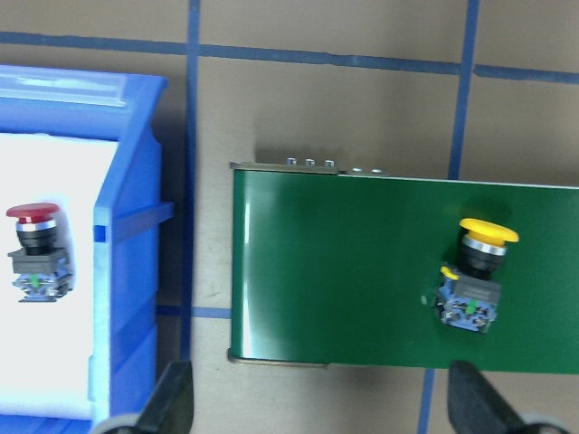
What is the projected distance from the fingertips to the red-capped button along the approach direction?
A) 0.288 m
B) 0.185 m
C) 0.448 m
B

Give the horizontal offset in the image from the fingertips to the red-capped button.
A) left by 0.225 m
B) right by 0.225 m
A

How much should the hand move up or down, in its own frame, to line up with the red-capped button?
A) up by 0.043 m
B) down by 0.043 m
A

